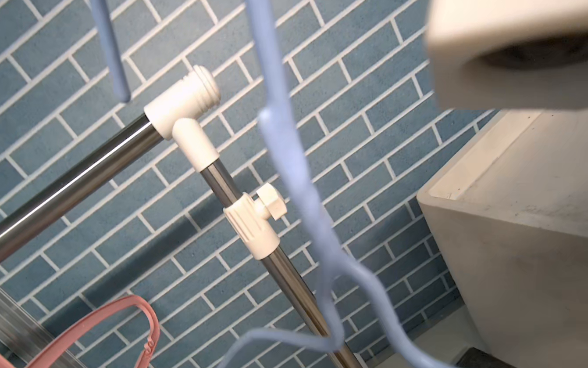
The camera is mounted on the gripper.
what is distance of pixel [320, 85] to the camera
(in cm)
46.4
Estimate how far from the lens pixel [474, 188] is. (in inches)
15.2
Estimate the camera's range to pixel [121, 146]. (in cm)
21.3
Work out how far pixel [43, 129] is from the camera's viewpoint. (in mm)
396
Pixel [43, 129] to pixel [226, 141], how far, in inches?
10.0
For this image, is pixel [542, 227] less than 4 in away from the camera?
no
